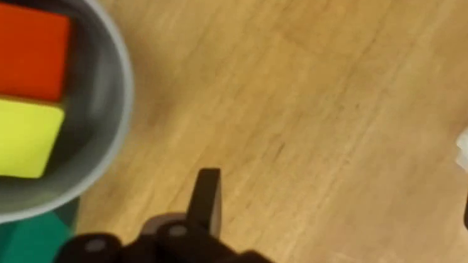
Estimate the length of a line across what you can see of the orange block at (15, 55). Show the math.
True span ≈ 3.2 cm
Edge pixels: (11, 95), (22, 7)
Apparent span = √((22 − 11)² + (95 − 7)²) = 89 px
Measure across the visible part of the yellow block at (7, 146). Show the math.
True span ≈ 2.8 cm
Edge pixels: (4, 175), (14, 99)
Apparent span = √((14 − 4)² + (175 − 99)²) = 77 px
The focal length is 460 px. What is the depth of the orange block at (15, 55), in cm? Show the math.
Distance = focal length × true span ÷ apparent span = 460 × 3.2 ÷ 89 = 16.5 cm
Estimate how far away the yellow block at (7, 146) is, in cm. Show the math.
Distance = focal length × true span ÷ apparent span = 460 × 2.8 ÷ 77 = 16.7 cm
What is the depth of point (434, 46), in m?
0.250
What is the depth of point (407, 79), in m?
0.249
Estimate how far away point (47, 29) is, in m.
0.169
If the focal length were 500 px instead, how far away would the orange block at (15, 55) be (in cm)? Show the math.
Distance = focal length × true span ÷ apparent span = 500 × 3.2 ÷ 89 = 18.0 cm
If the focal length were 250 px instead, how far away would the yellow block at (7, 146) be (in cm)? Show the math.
Distance = focal length × true span ÷ apparent span = 250 × 2.8 ÷ 77 = 9.1 cm
